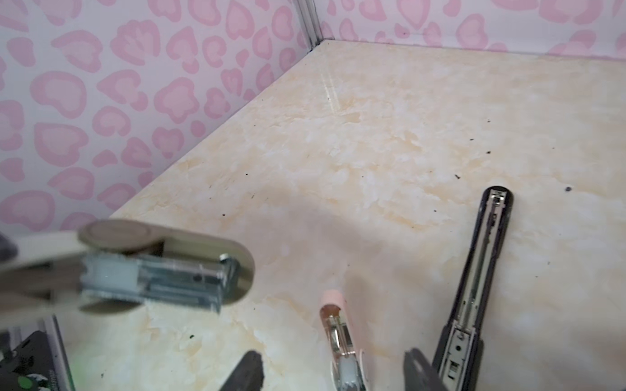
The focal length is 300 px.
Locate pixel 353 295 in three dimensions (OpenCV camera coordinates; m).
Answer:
(0.042, 0.095, 0.306)

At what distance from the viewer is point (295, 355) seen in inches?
11.40

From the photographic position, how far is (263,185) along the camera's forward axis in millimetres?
466

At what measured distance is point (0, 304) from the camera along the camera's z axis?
9.1 centimetres

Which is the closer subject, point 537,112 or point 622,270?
point 622,270

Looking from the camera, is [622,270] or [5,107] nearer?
[622,270]

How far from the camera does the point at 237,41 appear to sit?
2.269 feet

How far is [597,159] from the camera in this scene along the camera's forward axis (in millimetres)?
306

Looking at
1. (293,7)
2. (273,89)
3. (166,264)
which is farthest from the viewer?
(293,7)

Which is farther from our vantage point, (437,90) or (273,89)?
(273,89)

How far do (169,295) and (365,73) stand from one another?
0.551 meters

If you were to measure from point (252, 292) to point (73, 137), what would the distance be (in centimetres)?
45.8

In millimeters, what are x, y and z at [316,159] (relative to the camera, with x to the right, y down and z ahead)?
(7, -51, 464)

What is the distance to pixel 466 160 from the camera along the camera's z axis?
365 millimetres

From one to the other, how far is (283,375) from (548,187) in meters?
0.320

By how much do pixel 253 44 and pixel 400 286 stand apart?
24.96 inches

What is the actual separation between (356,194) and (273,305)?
16.1 cm

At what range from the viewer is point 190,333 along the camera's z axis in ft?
1.126

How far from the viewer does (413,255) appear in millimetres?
311

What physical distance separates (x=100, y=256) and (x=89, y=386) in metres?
0.341

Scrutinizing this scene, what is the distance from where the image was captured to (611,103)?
345 mm

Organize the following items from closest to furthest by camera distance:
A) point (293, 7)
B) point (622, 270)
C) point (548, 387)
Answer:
point (548, 387), point (622, 270), point (293, 7)

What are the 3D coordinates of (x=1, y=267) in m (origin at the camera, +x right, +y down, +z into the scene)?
(-0.085, 0.019, 0.088)
